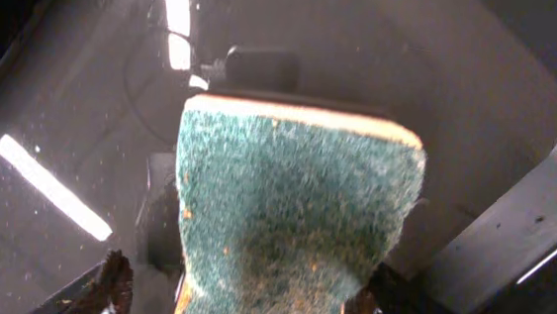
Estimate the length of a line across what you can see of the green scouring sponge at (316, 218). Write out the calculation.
Real span ≈ 4.9 cm
Opposite edges: (179, 214), (402, 222)
Apparent span = √((402 - 179)² + (222 - 214)²) = 223 px
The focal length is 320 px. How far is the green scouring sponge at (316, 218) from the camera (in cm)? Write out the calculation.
Distance = focal length × real span / apparent span = 320 × 4.9 / 223 = 7.0 cm
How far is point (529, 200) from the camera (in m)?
0.102
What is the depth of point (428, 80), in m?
0.096
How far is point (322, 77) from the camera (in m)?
0.097
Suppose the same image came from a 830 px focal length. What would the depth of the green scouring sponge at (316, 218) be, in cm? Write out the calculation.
Distance = focal length × real span / apparent span = 830 × 4.9 / 223 = 18.2 cm
